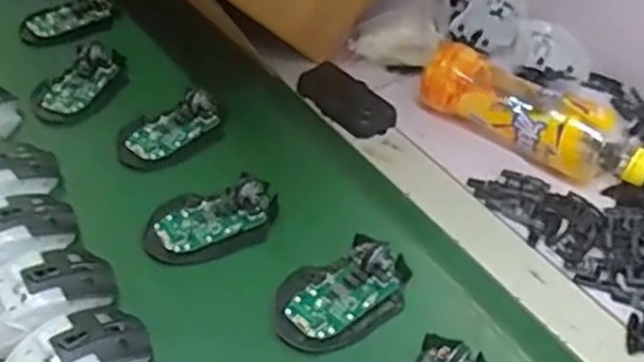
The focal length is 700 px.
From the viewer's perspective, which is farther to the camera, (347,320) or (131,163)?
(131,163)

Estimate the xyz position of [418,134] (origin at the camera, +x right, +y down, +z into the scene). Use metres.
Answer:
(0.093, -0.045, 0.687)

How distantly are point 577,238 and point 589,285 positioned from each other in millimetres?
46

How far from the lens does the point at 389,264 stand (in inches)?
21.61

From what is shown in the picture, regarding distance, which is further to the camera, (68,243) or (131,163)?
(131,163)

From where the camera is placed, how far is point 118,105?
68.0cm

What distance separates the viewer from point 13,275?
19.17 inches

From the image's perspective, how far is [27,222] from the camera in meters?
0.535

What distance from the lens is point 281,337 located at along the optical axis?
1.659ft

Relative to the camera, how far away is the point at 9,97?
0.665 metres

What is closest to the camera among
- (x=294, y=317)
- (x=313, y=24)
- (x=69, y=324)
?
(x=69, y=324)

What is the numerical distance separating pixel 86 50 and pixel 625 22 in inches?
21.74

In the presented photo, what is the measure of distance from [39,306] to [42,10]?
43.4 centimetres

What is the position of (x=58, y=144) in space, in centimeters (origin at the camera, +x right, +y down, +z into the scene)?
(-24.3, -3.4, 63.0)

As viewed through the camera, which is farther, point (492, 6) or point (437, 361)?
point (492, 6)

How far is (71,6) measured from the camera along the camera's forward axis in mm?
786

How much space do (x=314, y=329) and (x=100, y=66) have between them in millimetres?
377

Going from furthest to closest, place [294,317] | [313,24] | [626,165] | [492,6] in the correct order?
[492,6], [313,24], [626,165], [294,317]

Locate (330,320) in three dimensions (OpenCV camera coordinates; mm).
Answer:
(6, 105, 518)

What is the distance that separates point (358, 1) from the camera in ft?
2.409

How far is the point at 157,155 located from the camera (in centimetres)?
63.2

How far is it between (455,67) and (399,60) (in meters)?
0.091

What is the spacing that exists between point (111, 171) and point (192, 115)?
0.094 meters
